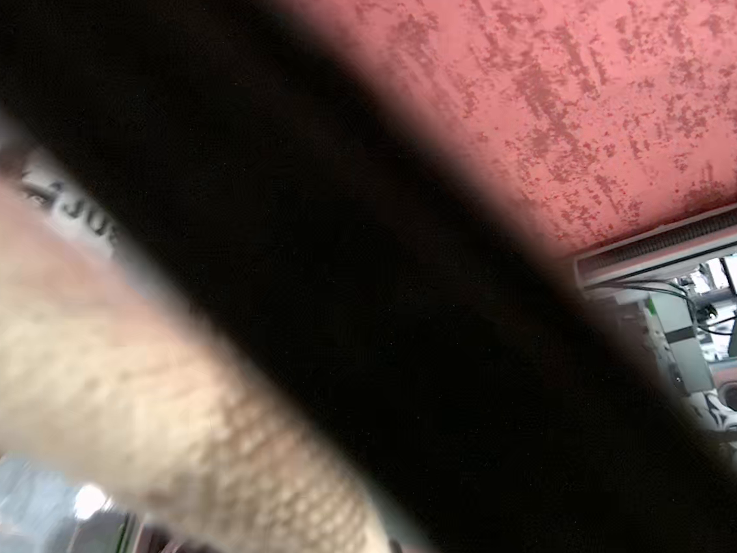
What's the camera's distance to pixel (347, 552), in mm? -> 76 millimeters
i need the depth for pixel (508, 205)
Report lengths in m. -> 0.429 meters
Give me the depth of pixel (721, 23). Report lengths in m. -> 0.294 meters
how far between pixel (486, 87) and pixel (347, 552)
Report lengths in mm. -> 331 millimeters
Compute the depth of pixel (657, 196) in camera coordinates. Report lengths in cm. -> 41.0 centimeters
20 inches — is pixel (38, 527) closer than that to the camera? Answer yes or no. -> yes
